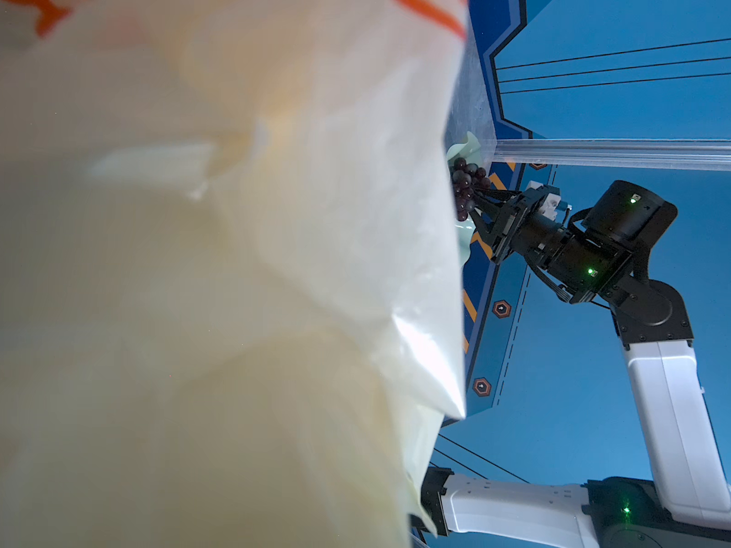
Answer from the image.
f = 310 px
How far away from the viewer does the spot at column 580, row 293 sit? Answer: 0.386 metres.
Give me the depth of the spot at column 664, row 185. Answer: 0.698 metres.
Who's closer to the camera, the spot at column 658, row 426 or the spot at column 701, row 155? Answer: The spot at column 658, row 426.
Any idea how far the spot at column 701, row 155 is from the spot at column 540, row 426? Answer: 0.636 metres.
